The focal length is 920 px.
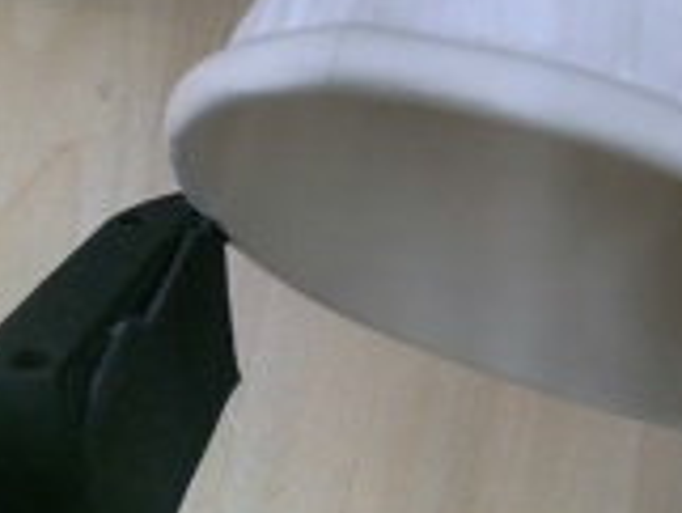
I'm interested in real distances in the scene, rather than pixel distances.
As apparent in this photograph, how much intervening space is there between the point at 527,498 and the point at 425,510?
21mm

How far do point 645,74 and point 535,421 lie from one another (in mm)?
150

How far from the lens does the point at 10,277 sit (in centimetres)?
20.0

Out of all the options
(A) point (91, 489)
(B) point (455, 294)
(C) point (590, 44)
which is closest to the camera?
(C) point (590, 44)

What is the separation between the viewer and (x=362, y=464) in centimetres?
19.0

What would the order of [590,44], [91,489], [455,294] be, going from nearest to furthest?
1. [590,44]
2. [91,489]
3. [455,294]

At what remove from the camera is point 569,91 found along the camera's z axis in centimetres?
4.6

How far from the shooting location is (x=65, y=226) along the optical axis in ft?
0.66

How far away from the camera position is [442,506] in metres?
0.19

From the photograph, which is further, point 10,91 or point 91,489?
point 10,91

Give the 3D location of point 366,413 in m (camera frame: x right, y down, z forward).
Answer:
(0.006, 0.032, 0.191)

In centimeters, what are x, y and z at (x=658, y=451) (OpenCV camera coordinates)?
(6.5, 4.0, 18.4)

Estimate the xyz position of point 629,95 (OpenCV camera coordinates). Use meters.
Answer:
(0.015, -0.008, 0.046)

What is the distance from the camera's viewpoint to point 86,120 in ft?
0.66

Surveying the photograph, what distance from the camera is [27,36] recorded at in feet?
0.68

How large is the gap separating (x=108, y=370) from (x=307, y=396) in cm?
12.2

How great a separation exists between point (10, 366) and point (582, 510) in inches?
5.63

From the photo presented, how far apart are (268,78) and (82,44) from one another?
0.529ft

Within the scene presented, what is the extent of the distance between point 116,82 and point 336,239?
0.12 m

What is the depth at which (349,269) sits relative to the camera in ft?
0.33

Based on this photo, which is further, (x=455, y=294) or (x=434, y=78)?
(x=455, y=294)

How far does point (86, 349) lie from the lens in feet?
0.24

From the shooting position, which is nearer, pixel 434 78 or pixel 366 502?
pixel 434 78
